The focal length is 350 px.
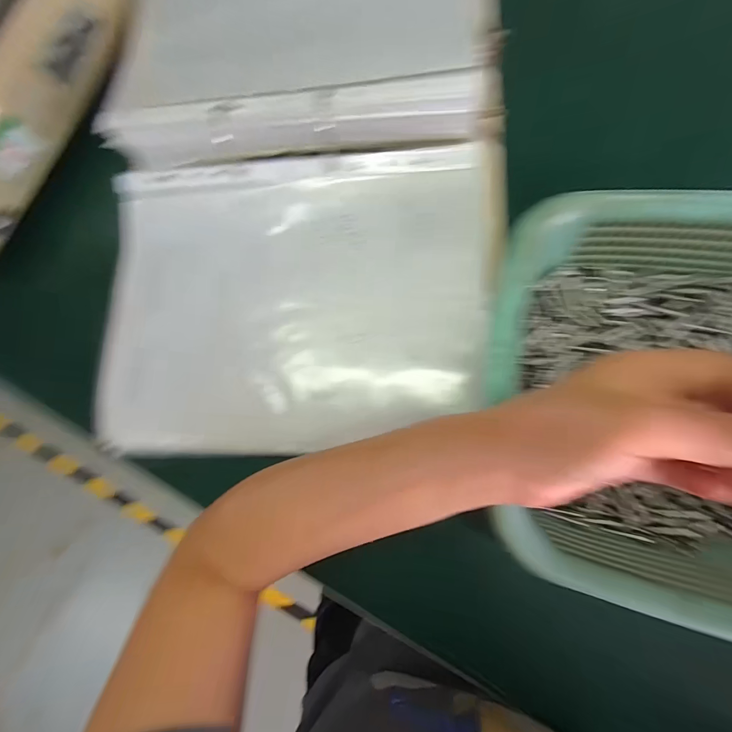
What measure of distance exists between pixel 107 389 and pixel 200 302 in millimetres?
106

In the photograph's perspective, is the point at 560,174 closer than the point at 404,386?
No

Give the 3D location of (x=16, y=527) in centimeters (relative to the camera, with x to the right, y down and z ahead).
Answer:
(-146.8, 67.9, 147.4)

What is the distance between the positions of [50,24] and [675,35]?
610mm

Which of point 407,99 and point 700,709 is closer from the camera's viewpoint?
point 407,99

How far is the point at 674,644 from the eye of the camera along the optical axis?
1.146ft

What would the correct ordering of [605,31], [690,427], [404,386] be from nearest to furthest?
[690,427], [404,386], [605,31]

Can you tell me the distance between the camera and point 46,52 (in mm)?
309

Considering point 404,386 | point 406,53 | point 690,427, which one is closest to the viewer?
point 690,427

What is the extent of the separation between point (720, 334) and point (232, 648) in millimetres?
357

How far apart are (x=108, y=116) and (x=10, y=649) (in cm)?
163.8

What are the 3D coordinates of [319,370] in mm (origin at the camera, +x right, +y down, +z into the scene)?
(-36, 3, 275)

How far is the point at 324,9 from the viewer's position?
417 millimetres

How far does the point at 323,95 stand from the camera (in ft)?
0.834

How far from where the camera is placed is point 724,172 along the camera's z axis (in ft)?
1.159

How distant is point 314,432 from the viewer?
270 millimetres

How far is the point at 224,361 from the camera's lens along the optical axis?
283mm

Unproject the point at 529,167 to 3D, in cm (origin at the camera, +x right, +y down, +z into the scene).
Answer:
(23.3, -28.3, 50.1)

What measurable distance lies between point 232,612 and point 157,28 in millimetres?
480

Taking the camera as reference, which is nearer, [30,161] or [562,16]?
[30,161]

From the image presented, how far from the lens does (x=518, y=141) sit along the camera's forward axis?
0.499m

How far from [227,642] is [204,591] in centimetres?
3.0

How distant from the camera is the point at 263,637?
0.383m
